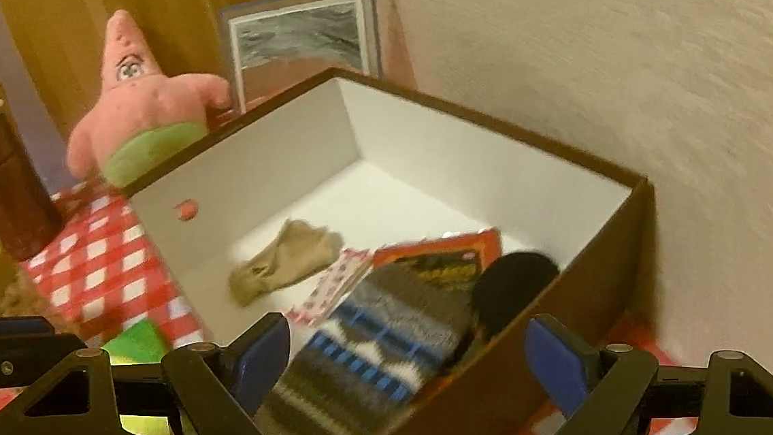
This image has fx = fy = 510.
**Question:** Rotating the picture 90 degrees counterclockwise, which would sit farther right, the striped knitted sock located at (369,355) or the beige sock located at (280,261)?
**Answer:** the striped knitted sock

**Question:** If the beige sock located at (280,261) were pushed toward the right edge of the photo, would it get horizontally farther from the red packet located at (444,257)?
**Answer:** no

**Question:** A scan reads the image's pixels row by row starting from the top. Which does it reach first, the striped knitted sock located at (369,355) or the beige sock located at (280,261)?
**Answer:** the beige sock

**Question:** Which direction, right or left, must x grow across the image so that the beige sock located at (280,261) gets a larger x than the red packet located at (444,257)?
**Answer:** left

